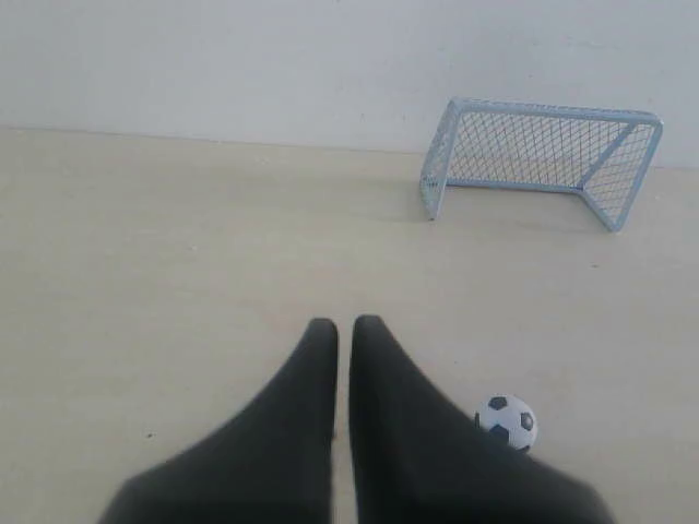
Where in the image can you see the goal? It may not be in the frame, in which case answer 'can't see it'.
column 542, row 158
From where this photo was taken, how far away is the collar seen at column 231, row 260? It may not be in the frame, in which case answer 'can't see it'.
can't see it
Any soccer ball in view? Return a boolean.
true
